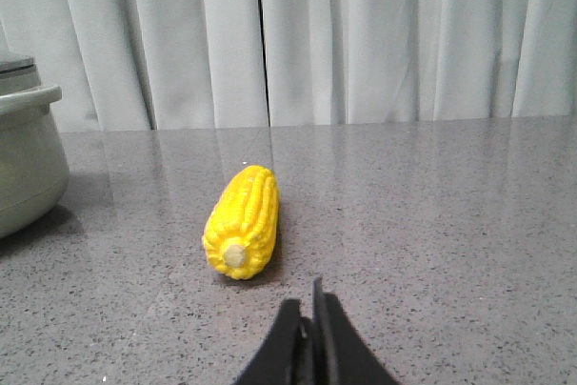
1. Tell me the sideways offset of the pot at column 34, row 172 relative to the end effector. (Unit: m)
left 0.228 m
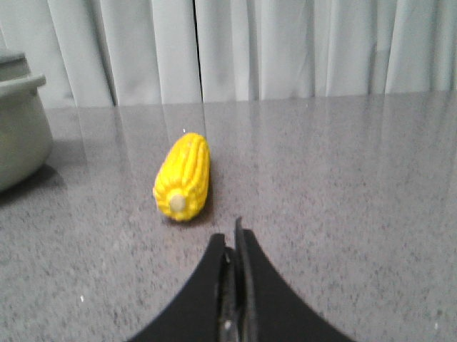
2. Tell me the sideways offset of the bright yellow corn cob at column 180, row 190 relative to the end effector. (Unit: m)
left 0.044 m
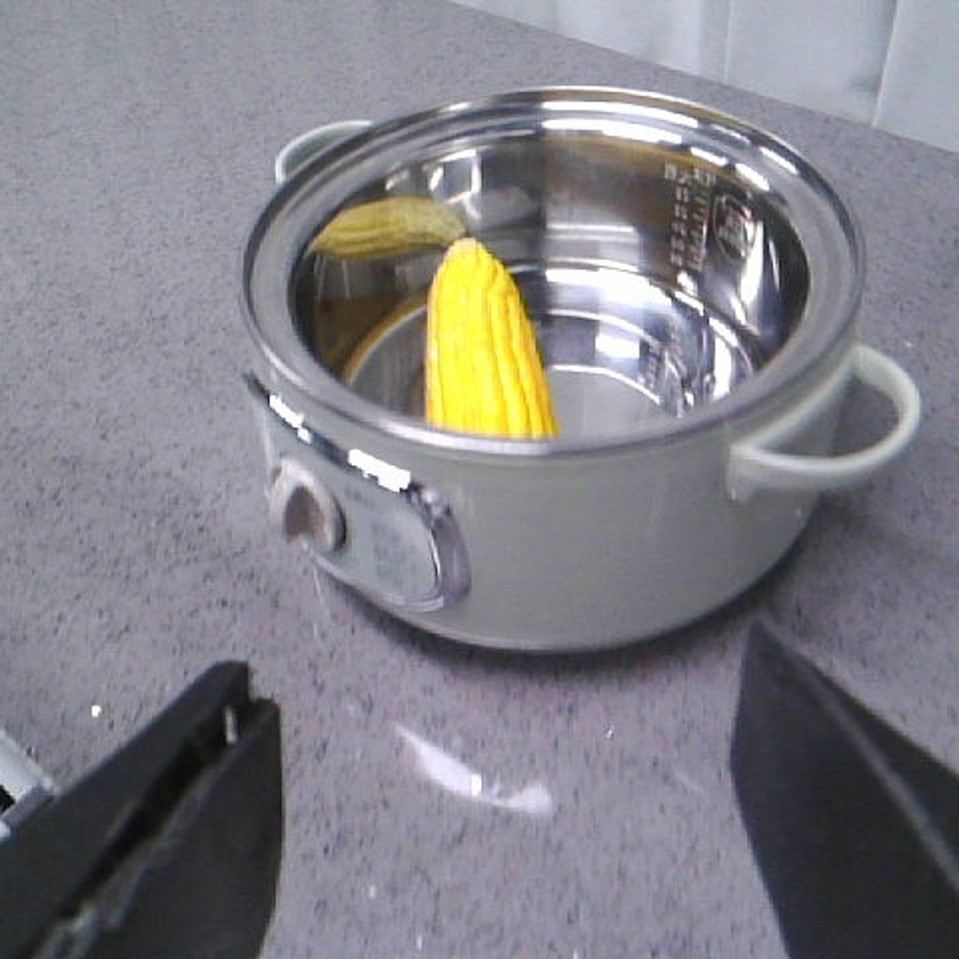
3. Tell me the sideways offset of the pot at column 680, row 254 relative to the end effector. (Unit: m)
right 0.087 m
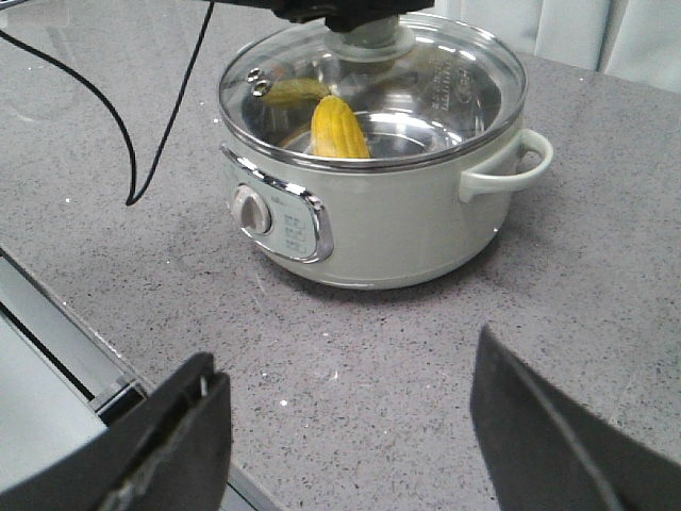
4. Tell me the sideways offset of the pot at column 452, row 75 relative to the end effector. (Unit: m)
right 0.097 m
